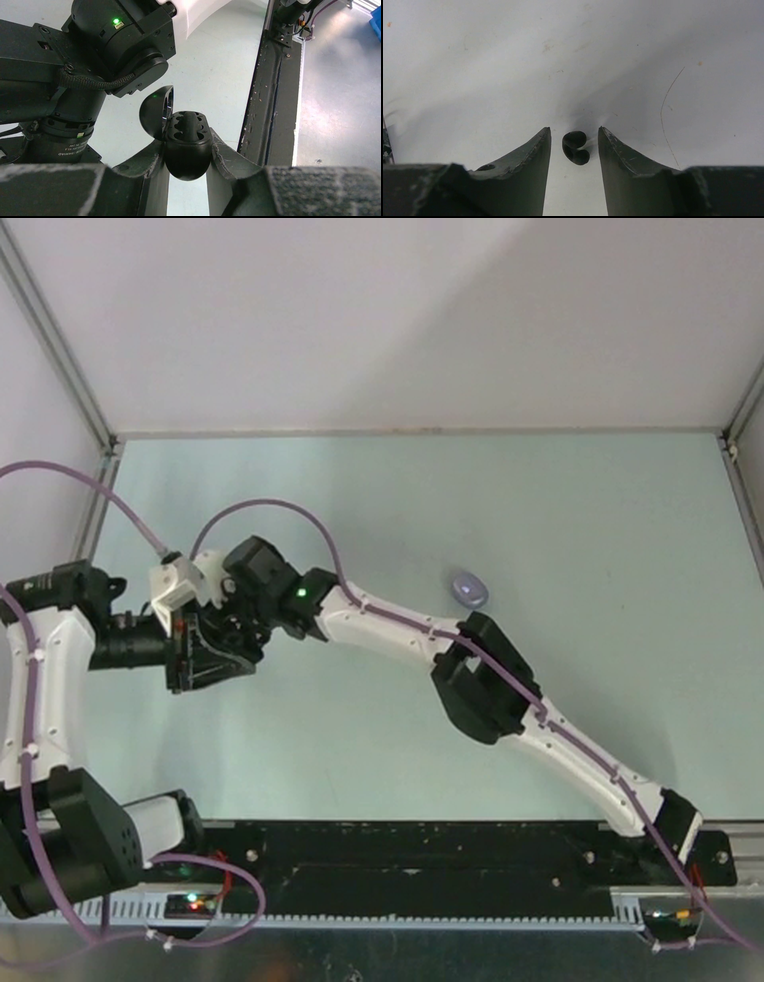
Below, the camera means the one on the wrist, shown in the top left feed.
**Question:** Quick sanity check: is the open black charging case at (188,157) closer than 0.03 meters to the end effector tips?
**Answer:** no

